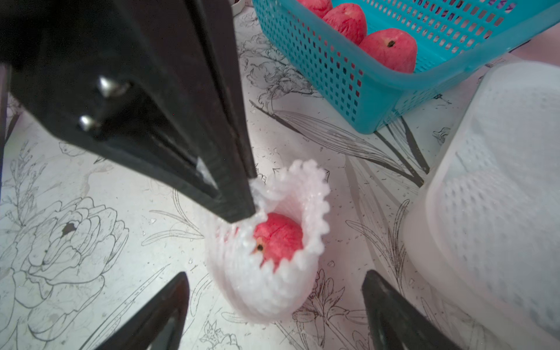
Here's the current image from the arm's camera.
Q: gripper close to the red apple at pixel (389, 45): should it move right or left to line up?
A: right
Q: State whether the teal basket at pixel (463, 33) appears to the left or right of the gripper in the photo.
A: right
